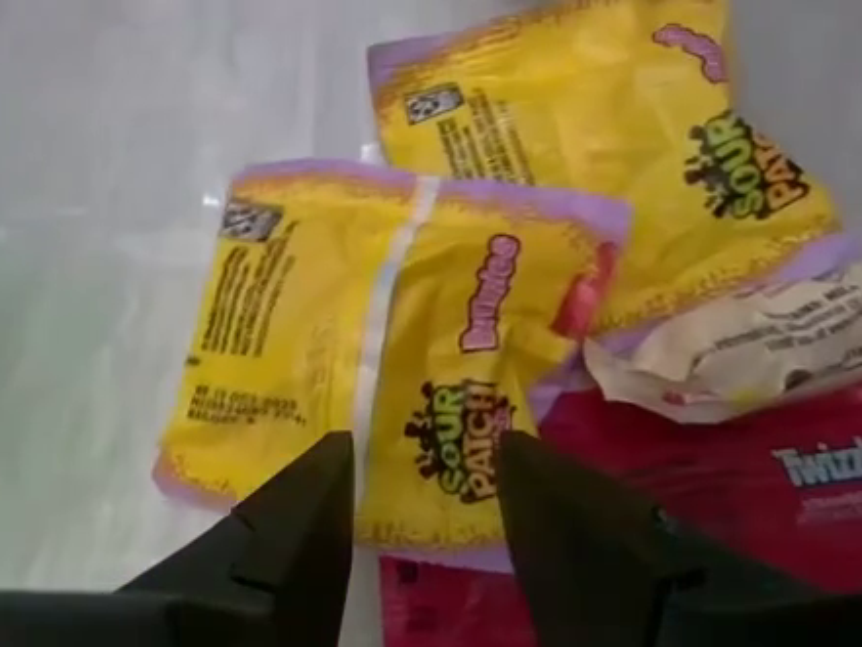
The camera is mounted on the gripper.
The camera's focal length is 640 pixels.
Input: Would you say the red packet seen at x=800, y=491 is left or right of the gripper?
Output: Easy: right.
